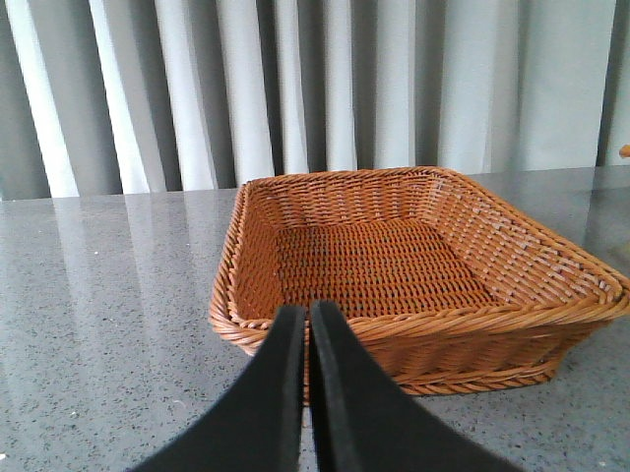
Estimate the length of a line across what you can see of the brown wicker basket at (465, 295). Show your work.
True size ~ 26.0 cm
Edge pixels: (228, 232), (605, 324)
Size in pixels = sqrt((605 - 228)**2 + (324 - 232)**2) = 388 px
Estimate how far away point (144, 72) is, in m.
0.730
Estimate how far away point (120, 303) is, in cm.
41.8
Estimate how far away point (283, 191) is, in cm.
54.6
